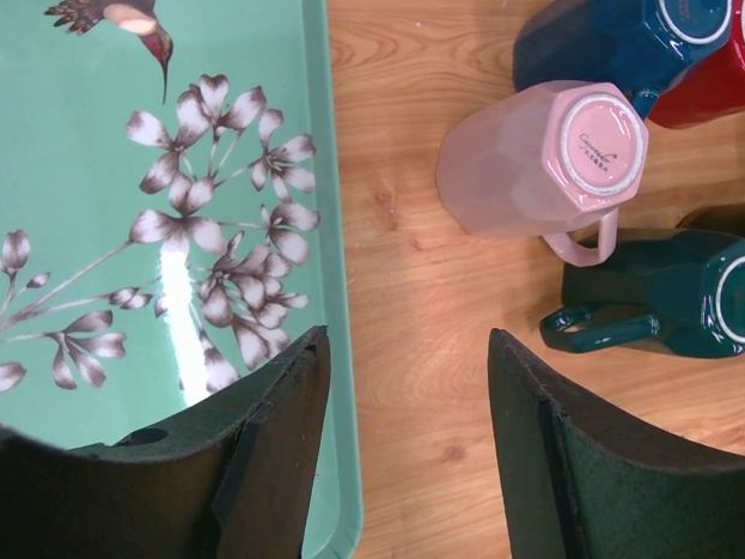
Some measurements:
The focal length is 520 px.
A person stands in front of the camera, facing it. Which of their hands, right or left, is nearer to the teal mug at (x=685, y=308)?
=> left
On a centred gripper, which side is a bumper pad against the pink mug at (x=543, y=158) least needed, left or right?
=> left
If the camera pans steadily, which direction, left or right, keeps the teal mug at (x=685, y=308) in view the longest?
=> right
